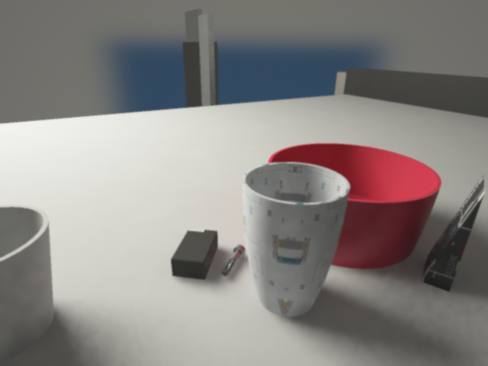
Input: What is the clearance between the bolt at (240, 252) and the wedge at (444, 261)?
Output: 155 mm
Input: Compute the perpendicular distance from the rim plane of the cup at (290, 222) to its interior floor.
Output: 95 mm
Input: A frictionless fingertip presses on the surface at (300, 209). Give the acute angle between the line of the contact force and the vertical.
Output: 89 degrees
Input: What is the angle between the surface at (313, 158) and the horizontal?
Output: 86 degrees
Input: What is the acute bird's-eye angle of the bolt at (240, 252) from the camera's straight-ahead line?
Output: 20 degrees
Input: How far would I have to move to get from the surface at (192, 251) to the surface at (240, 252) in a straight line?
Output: 46 mm
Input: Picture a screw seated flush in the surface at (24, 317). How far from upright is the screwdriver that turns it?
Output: 81 degrees
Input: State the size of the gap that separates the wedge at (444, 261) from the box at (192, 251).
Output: 184 mm
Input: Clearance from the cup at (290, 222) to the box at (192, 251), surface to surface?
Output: 40 mm
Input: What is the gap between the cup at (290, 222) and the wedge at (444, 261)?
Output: 94 mm
